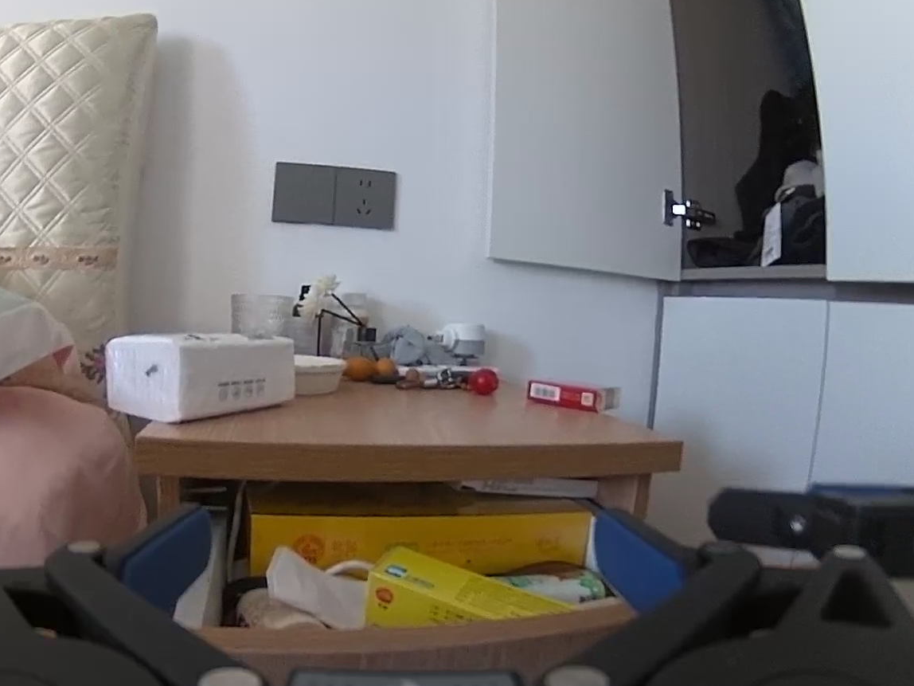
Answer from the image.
1. Need the farther of the yellow box @ (411,589) and the red ball from the camera.
I think the red ball.
2. Find the true width of the white tissue pack. In centimetres, please. No need to be exact.
Best guess: 6 cm.
3. Ranking the red box @ (565,394) and the white tissue pack by distance from the camera, which comes out farther?
The red box is further.
4. how far away is the quilted headboard from the camera in this shot
In centimetres, please. No need to be exact.
Looks like 56 cm.
